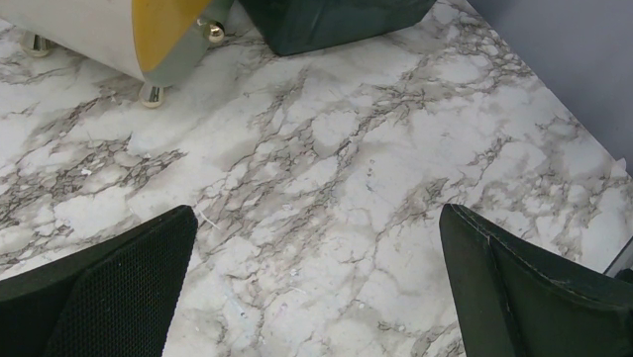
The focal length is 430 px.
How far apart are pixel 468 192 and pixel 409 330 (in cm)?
19.3

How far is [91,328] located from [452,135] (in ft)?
1.744

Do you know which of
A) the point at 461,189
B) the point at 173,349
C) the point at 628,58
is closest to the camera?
the point at 173,349

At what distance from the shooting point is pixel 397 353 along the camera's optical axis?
0.413 m

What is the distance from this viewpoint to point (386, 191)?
1.616 feet

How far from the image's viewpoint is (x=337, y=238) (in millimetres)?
449

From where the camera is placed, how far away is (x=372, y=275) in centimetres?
44.2

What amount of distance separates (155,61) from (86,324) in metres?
0.319

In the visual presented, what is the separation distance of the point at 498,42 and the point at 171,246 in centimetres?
70.2

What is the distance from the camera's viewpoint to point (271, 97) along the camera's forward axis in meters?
0.509

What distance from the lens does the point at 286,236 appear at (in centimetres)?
43.6

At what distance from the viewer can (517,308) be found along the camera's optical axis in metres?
0.089

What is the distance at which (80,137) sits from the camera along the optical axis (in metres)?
0.423

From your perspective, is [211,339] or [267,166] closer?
[211,339]

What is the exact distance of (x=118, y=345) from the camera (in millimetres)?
101

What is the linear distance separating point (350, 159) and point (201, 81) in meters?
0.192

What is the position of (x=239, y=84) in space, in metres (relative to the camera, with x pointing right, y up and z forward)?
(-0.090, 0.110, 0.504)

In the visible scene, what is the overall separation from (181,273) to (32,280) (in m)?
0.057

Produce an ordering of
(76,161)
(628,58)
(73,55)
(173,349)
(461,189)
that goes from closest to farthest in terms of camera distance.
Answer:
(173,349) < (76,161) < (73,55) < (461,189) < (628,58)

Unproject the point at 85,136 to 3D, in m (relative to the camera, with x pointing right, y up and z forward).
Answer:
(-0.224, 0.041, 0.425)

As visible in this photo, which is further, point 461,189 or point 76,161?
point 461,189

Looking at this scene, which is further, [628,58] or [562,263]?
[628,58]

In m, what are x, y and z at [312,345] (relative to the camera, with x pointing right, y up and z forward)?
(-0.003, -0.151, 0.395)
